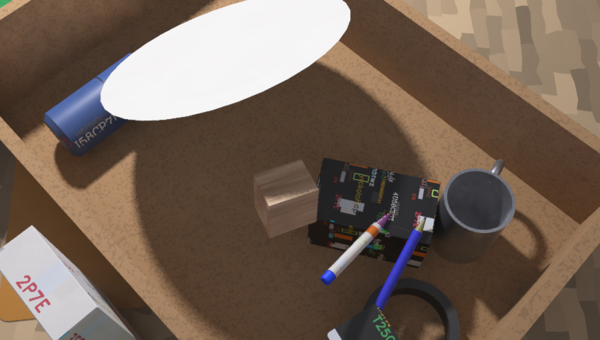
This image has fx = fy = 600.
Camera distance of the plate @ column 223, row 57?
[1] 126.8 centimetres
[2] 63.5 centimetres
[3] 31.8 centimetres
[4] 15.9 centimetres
2
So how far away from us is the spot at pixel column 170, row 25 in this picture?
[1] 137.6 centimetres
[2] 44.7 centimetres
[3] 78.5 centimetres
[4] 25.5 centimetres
3
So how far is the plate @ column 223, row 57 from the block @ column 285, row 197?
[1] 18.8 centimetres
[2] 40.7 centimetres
1
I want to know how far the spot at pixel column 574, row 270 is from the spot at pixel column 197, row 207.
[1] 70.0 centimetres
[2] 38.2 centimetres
2
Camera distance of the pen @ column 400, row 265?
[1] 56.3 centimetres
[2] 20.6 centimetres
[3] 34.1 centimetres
1
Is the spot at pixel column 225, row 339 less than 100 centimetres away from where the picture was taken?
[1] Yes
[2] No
1
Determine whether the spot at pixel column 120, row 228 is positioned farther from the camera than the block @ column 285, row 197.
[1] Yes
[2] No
1
